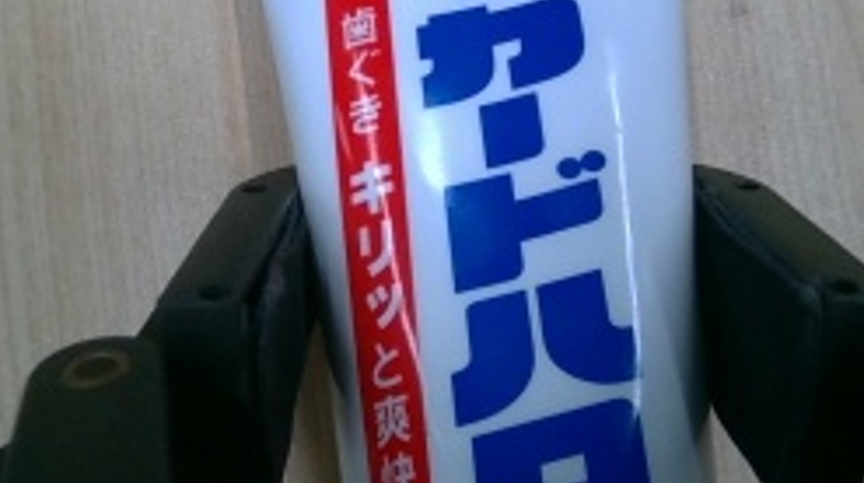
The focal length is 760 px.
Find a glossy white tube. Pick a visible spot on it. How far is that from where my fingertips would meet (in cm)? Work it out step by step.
Where the fingertips would meet: pixel (492, 212), depth: about 11.2 cm
Glossy white tube: pixel (515, 204), depth: about 7.7 cm
Forward = object depth - fingertip depth = 7.7 - 11.2 = -3.5 cm
Right of the fingertips: about 0.0 cm
Down from the fingertips: about -0.3 cm
Distance = sqrt(forward^2 + right^2 + down^2) = sqrt((-3.5)^2 + 0.0^2 + (-0.3)^2) = 3.5 cm
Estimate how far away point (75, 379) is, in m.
0.061
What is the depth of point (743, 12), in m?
0.112
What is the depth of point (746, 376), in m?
0.076
